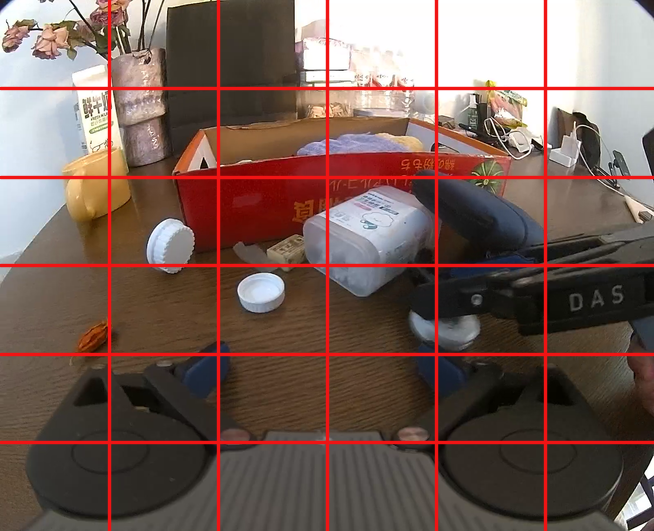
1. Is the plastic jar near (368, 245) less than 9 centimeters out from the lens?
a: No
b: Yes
a
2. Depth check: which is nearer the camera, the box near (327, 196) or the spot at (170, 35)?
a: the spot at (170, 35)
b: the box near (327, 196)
b
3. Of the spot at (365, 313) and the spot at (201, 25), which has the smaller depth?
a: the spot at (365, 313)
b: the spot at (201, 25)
a
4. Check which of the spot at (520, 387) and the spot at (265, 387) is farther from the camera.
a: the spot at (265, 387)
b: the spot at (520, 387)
a
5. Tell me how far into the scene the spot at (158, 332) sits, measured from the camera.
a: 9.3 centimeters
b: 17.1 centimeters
b
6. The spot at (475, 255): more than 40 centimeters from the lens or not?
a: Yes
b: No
b
